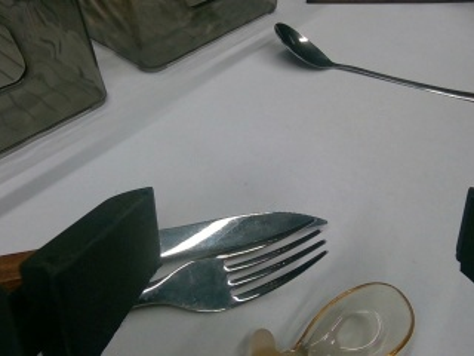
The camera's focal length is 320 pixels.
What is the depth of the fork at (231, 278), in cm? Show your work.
Actual size ≈ 2.1 cm
Edges: (225, 254), (238, 305)
Apparent size = √((238 − 225)² + (305 − 254)²) = 53 px
Depth = focal length × actual size / apparent size = 320 × 2.1 / 53 = 12.7 cm
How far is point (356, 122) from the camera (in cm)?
21.0
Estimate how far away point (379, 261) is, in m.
0.15
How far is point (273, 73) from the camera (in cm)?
23.3
